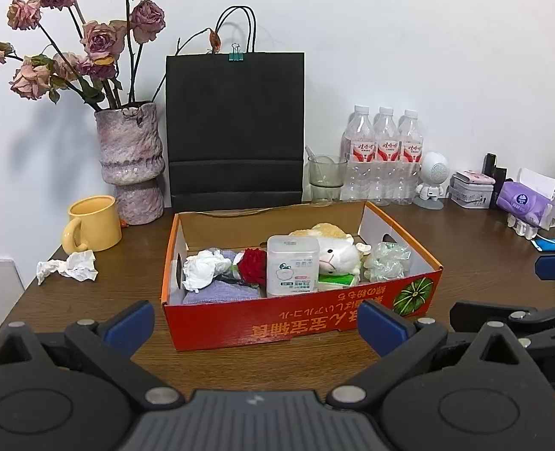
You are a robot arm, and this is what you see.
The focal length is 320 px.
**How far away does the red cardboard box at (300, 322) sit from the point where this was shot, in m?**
Roughly 0.338 m from the viewpoint.

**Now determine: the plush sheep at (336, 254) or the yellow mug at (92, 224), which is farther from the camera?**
Looks like the yellow mug.

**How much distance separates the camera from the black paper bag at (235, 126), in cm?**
Roughly 55.9 cm from the viewpoint.

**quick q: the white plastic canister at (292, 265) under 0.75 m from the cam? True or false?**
true

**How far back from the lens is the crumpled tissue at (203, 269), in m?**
Estimated at 0.413 m.

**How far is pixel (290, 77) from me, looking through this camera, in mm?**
I'd say 526 mm.

